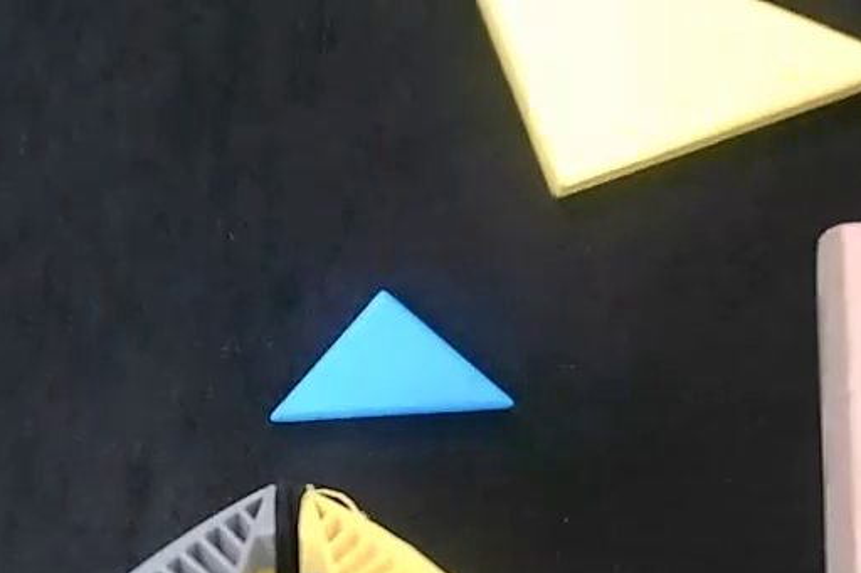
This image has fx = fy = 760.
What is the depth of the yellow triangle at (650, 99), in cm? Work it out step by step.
Physical span ≈ 6.5 cm
Opposite edges: (515, 99), (841, 99)
Span in the image = 841 - 515 = 326 px
Depth = focal length · physical span / span in the image = 760 · 6.5 / 326 = 15.2 cm
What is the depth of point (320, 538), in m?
0.119
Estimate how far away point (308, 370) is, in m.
0.161
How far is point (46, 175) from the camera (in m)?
0.169
